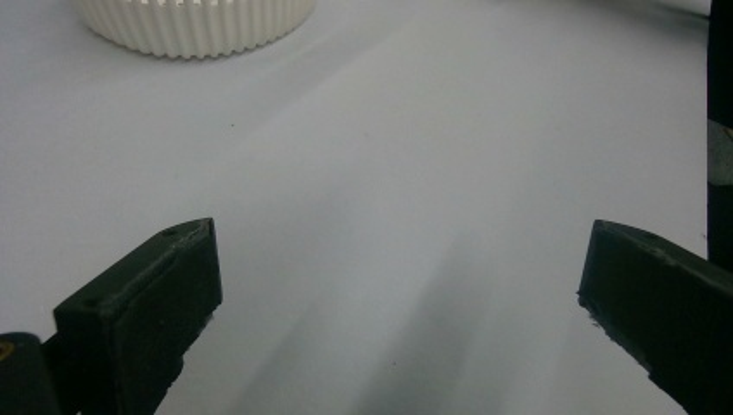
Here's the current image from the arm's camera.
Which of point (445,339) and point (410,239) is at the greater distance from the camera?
point (410,239)
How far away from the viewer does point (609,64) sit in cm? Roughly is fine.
28
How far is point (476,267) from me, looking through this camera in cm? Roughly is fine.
16
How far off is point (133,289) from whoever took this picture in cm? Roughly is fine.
6
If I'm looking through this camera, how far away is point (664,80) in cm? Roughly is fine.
28
